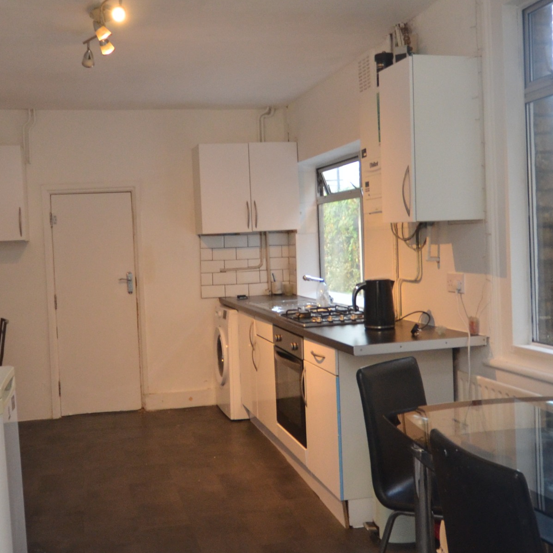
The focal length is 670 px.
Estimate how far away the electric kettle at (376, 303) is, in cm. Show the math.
Edge pixels: (373, 279), (373, 327)
Physical span ~ 24.9 cm
Span in the image = 327 - 279 = 48 px
Depth = focal length * physical span / span in the image = 670 * 24.9 / 48 = 347.6 cm
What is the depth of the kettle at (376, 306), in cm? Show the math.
Edge pixels: (374, 279), (374, 327)
Physical span ~ 25.0 cm
Span in the image = 327 - 279 = 48 px
Depth = focal length * physical span / span in the image = 670 * 25.0 / 48 = 349.0 cm
